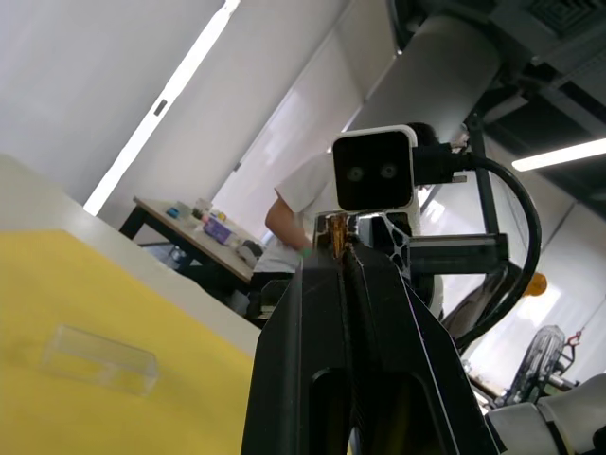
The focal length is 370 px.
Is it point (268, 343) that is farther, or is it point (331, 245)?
point (331, 245)

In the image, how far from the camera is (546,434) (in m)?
0.321

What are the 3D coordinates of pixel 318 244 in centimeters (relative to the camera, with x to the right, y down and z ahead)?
(0.4, 0.5, 9.9)

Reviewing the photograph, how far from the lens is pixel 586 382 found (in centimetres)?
32.6

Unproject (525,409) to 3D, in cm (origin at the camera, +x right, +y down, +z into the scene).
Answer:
(21.3, 17.4, 34.9)

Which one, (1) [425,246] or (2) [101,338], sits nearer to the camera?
(1) [425,246]

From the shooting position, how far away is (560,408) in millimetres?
324

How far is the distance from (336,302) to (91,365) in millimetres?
332

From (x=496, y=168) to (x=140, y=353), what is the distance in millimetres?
356

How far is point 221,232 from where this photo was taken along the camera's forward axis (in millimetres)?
1465

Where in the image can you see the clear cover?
(98, 358)

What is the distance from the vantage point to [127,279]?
543mm

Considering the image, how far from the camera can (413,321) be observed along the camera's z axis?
63 mm

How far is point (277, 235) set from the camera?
116.9cm

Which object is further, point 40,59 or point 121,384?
point 40,59

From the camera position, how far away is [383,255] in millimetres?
82

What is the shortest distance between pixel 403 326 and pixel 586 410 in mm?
357

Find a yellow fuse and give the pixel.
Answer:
(338, 228)

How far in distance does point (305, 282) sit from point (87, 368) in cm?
32.3
